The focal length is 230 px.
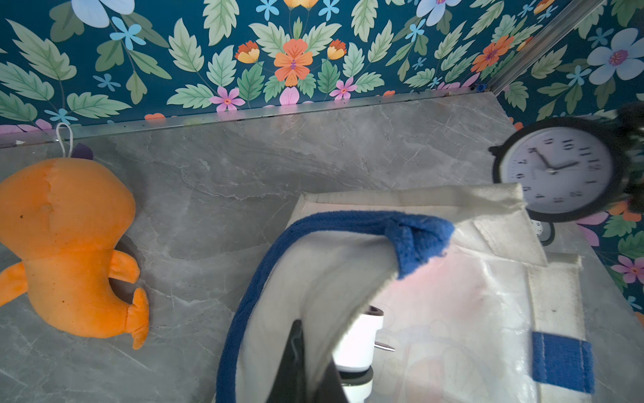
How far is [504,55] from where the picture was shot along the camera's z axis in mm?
549

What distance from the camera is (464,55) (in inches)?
20.14

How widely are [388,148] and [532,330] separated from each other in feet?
1.149

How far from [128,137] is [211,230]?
0.688 ft

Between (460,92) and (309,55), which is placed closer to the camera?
(309,55)

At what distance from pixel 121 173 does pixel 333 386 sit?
427mm

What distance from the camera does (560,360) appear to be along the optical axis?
7.03 inches

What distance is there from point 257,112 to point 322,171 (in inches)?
6.72

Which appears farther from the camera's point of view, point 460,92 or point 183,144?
point 460,92

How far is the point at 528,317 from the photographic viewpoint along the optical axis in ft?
0.625

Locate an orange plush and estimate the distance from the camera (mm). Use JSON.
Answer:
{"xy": [69, 243], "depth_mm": 241}

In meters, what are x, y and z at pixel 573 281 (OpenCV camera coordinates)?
(0.217, 0.060, 0.185)

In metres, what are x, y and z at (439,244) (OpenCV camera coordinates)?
(0.048, 0.015, 0.083)

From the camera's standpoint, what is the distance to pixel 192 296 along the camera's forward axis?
0.308m

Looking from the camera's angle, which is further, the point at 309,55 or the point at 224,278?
the point at 309,55

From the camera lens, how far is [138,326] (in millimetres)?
271

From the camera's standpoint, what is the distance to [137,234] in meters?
0.322

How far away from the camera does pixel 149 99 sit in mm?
376
